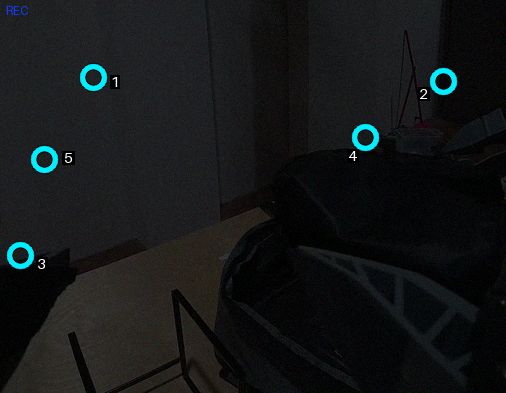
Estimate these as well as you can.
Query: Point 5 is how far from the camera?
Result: approx. 149 cm
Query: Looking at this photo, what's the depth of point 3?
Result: approx. 156 cm
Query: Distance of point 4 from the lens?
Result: approx. 291 cm
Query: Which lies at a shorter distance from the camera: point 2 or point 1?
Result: point 1
